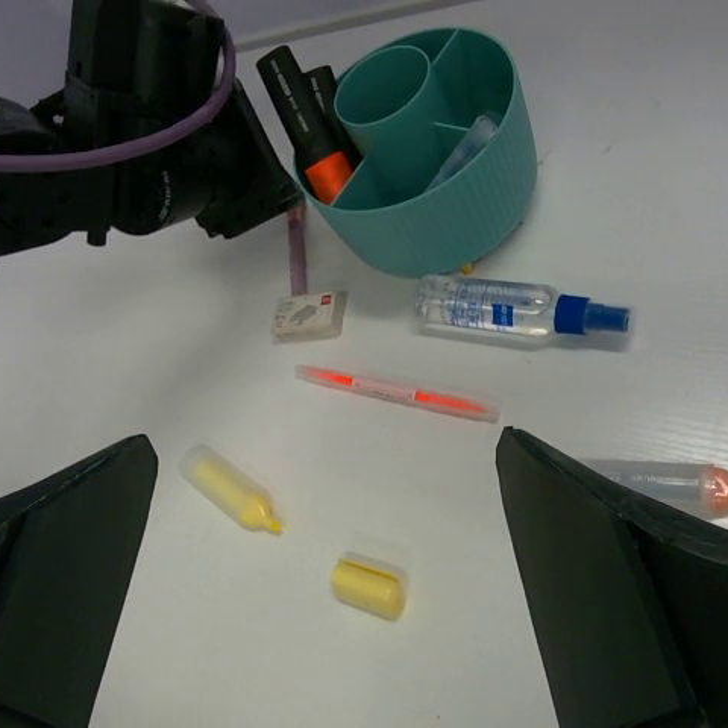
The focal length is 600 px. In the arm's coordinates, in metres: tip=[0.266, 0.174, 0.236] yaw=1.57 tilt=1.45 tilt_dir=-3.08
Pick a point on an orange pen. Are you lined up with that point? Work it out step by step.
Orange pen: pixel (389, 390)
Spot straight below the gripper: (525, 598)
Gap right in the picture ≈ -0.066 m
Gap up in the picture ≈ 0.136 m
Picture right, in the arm's axes = (cos(yaw), sin(yaw)) = (cos(1.57), sin(1.57)) = (0.001, 1.000)
Picture up, in the arm's axes = (-sin(yaw), cos(yaw)) = (-1.000, 0.001)
Move = gap right × picture right + gap up × picture up = -0.066 × (0.001, 1.000) + 0.136 × (-1.000, 0.001) = (-0.136, -0.066) m
Target = tip + move = (0.266, 0.174) + (-0.136, -0.066) = (0.130, 0.108) m
Length of the move = √((-0.136)² + (-0.066)²) = 0.151 m
Lined up (within 0.02 m)? 0.151 ≥ 0.02, so no
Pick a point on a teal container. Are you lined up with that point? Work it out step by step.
Teal container: pixel (436, 91)
Spot straight below the gripper: (525, 598)
Gap right in the picture ≈ 0.019 m (measured parallel to the ground, though from here the point appears left of the landing spot)
Gap up in the picture ≈ 0.253 m
Picture right, in the arm's axes = (cos(yaw), sin(yaw)) = (cos(1.57), sin(1.57)) = (0.001, 1.000)
Picture up, in the arm's axes = (-sin(yaw), cos(yaw)) = (-1.000, 0.001)
Move = gap right × picture right + gap up × picture up = 0.019 × (0.001, 1.000) + 0.253 × (-1.000, 0.001) = (-0.253, 0.019) m
Target = tip + move = (0.266, 0.174) + (-0.253, 0.019) = (0.013, 0.193) m
Length of the move = √((-0.253)² + 0.019²) = 0.254 m
Lined up (within 0.02 m)? 0.254 ≥ 0.02, so no
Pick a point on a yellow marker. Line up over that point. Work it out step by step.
Yellow marker: pixel (226, 486)
Spot straight below the gripper: (525, 598)
Gap right in the picture ≈ -0.185 m
Gap up in the picture ≈ 0.088 m
Picture right, in the arm's axes = (cos(yaw), sin(yaw)) = (cos(1.57), sin(1.57)) = (0.001, 1.000)
Picture up, in the arm's axes = (-sin(yaw), cos(yaw)) = (-1.000, 0.001)
Move = gap right × picture right + gap up × picture up = -0.185 × (0.001, 1.000) + 0.088 × (-1.000, 0.001) = (-0.088, -0.185) m
Target = tip + move = (0.266, 0.174) + (-0.088, -0.185) = (0.178, -0.011) m
Length of the move = √((-0.088)² + (-0.185)²) = 0.205 m
Lined up before moving (within 0.02 m)? 0.205 ≥ 0.02, so no
